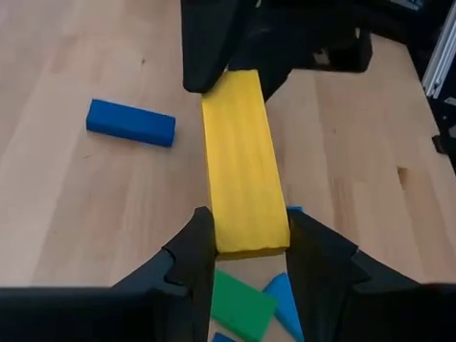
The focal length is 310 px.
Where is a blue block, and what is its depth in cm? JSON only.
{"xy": [122, 121], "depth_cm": 25.6}
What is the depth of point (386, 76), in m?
0.434
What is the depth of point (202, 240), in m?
0.081
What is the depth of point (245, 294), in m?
0.217
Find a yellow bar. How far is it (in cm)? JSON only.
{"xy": [249, 212], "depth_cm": 9.7}
